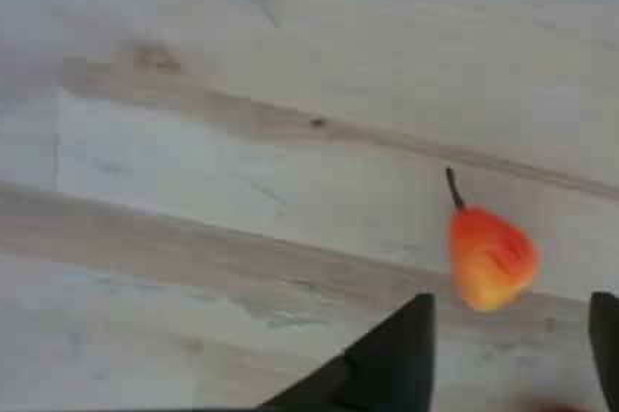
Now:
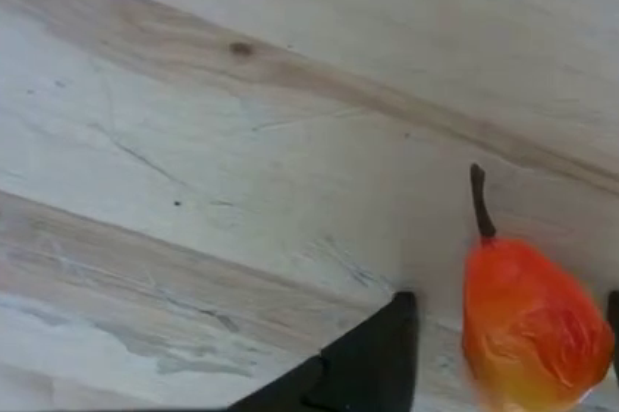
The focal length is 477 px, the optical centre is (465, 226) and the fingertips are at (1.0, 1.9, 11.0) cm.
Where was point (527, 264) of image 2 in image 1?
[484, 218]
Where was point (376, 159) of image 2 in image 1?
[394, 173]
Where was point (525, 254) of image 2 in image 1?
[482, 212]
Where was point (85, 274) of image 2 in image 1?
[227, 266]
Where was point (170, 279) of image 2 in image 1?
[277, 263]
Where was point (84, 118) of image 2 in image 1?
[232, 171]
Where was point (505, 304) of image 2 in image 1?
[473, 239]
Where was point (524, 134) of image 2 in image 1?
[475, 150]
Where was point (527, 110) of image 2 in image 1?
[474, 137]
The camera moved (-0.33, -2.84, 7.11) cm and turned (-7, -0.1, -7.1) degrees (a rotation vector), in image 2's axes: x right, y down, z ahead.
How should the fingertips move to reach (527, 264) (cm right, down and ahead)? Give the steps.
Match in image 1: (484, 218)
Lens distortion: small
Corrected for the turn = (484, 218) rotated by (7, 0.1, 7.1) degrees = (489, 162)
Disparity in y = 162 - 264 = -102 px
Pixels from centre = 162 - 226 = -64 px
Depth = (focal length * move down - pixels from centre * move ahead) / disparity = (477 * (-2.84) - (-64) * 7.11) / (-102) = (-1354.68 - (-455.04)) / (-102) = -899.64 / (-102) = 8.8 cm
Right of the camera = (x - centre x) * depth / focal length = (527 - 465) * 8.8 / 477 = 1.1 cm
Down from the camera = (y - centre y) * depth / focal length = (264 - 226) * 8.8 / 477 = 0.7 cm
From the fingertips = (right, down, depth) - fingertips = (1.1, 0.7, 8.8) - (1.0, 1.9, 11.0) = (0.1, -1.2, -2.2) cm
Would the fingertips close on that exact spot? no
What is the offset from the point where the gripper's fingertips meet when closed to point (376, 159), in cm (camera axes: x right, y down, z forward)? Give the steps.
Match in image 1: (394, 173)
Lens distortion: small
Corrected for the turn = (394, 173) rotated by (7, 0.1, 7.1) degrees = (404, 104)
Disparity in y = 104 - 159 = -55 px
Pixels from centre = 104 - 226 = -122 px
Depth = (focal length * move down - pixels from centre * move ahead) / disparity = (477 * (-2.84) - (-122) * 7.11) / (-55) = (-1354.68 - (-867.42)) / (-55) = -487.26 / (-55) = 8.9 cm
Right of the camera = (x - centre x) * depth / focal length = (376 - 465) * 8.9 / 477 = -1.7 cm
Down from the camera = (y - centre y) * depth / focal length = (159 - 226) * 8.9 / 477 = -1.3 cm
From the fingertips = (right, down, depth) - fingertips = (-1.7, -1.3, 8.9) - (1.0, 1.9, 11.0) = (-2.7, -3.2, -2.1) cm
Would the fingertips close on that exact spot? no
